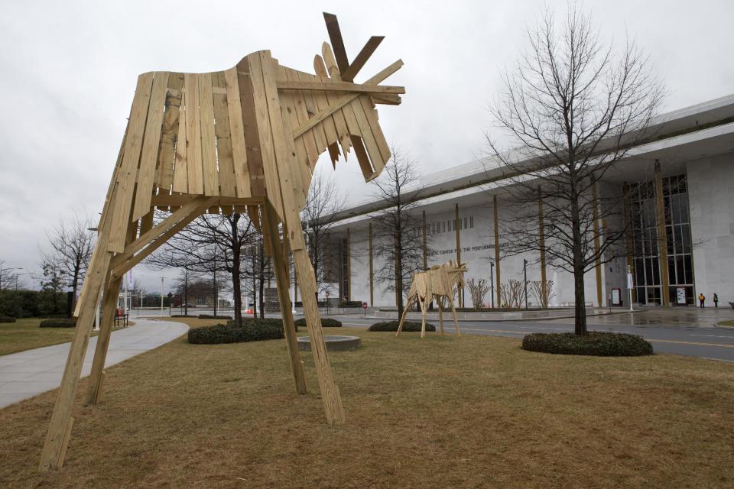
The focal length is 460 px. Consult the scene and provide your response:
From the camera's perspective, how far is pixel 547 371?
7.52m

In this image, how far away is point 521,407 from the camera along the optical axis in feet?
16.9

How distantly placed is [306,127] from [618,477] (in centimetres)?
403

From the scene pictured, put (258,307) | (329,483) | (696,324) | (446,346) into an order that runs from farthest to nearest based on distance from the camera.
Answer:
(258,307), (696,324), (446,346), (329,483)

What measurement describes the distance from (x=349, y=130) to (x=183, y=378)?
499 centimetres

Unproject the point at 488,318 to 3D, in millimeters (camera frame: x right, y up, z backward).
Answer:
(7983, -4830, -30328)

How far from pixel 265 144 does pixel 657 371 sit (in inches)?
273

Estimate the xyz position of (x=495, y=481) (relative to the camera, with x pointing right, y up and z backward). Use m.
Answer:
(0.88, -1.63, -3.19)

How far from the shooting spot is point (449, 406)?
5.23m

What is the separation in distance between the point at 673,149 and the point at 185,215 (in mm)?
38993

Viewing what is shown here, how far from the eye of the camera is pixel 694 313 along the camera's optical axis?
28500 millimetres

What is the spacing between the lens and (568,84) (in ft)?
39.1

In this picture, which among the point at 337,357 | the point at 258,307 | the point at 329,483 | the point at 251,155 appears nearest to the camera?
the point at 329,483

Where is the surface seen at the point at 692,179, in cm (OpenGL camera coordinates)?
(2567, 510, -3656)

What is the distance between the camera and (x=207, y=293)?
178ft

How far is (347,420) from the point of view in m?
4.58

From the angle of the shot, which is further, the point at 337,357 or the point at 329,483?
the point at 337,357

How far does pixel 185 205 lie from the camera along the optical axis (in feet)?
15.1

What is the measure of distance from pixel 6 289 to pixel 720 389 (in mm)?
35811

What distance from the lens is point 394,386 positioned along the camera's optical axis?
250 inches

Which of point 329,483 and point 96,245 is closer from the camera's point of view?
point 329,483

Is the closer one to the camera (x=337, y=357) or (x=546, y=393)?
(x=546, y=393)

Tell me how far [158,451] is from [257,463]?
0.94 meters
